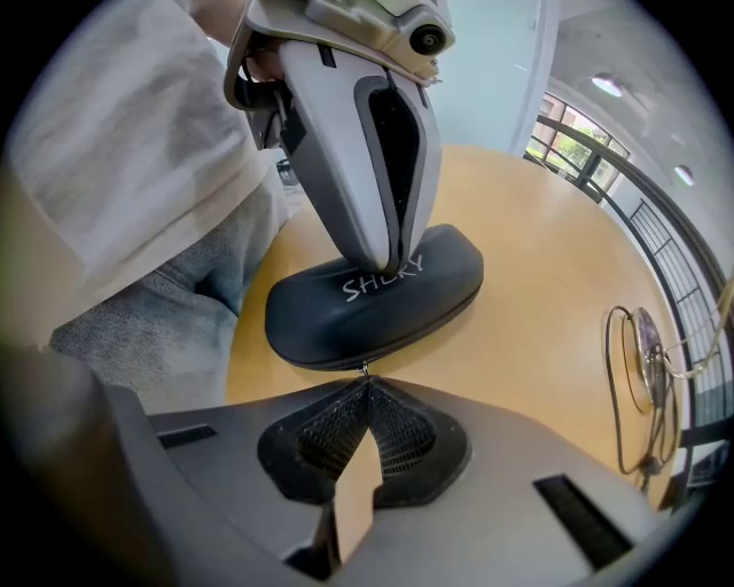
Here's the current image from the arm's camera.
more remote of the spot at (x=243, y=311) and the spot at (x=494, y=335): spot at (x=243, y=311)
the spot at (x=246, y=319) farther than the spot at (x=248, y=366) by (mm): 27
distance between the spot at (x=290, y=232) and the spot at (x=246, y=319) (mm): 133
